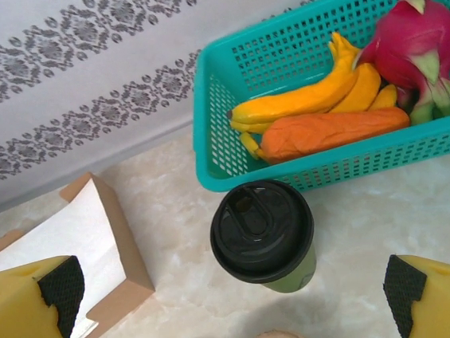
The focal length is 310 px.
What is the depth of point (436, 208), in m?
0.32
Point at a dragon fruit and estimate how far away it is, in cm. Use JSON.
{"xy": [420, 42], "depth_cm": 33.4}
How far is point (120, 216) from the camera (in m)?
0.46
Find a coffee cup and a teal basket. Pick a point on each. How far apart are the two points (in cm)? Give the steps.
Coffee cup: at (262, 231), depth ≈ 24.9 cm
Teal basket: at (217, 118), depth ≈ 40.5 cm
Difference across the image ≈ 11.6 cm
Depth difference = 40.5 − 24.9 = 15.6 cm
Straight-line distance = √(difference across the image² + depth difference²) = √(11.6² + 15.6²) = 19.4 cm
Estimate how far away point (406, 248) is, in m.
0.31
